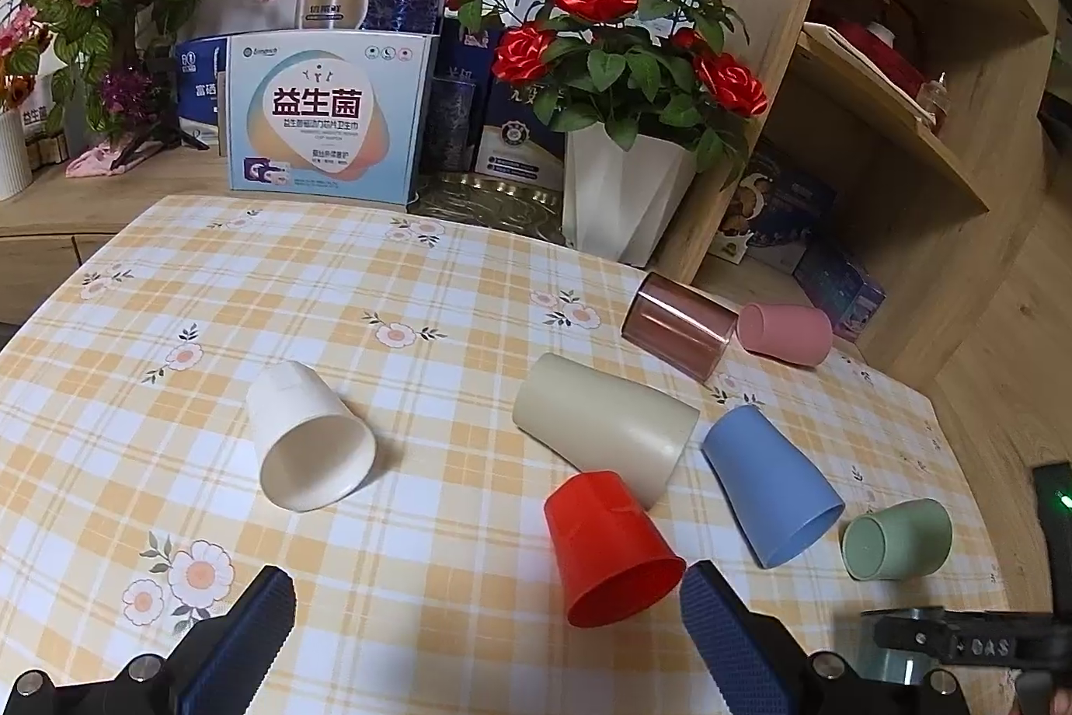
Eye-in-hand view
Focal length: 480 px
Input: If the pink cup near (796, 335) were picked up and set down right beside the red cup near (614, 563), would it have moved mostly away from the camera or toward the camera?
Output: Toward the camera
Input: Suppose the pink cup near (796, 335) gets flicked horizontally so it leaves the picture as soon as possible. Does it go right or left?
Output: Right
Input: With x set to the potted rose plant near (614, 40)'s center column, would img[:, :x] contain the pink cup near (796, 335)'s center?
Output: No
Input: Suppose the green cup near (878, 545) gets carried past the red cup near (614, 563) to its far side. Would it go right or left across the image?
Output: Left
Input: Measured horizontally, which side edge of the photo is a longer distance from the green cup near (878, 545): right or left?
Output: Left
Input: For someone behind the camera facing the same way, is the blue cup near (783, 503) on their left-hand side?
Output: No
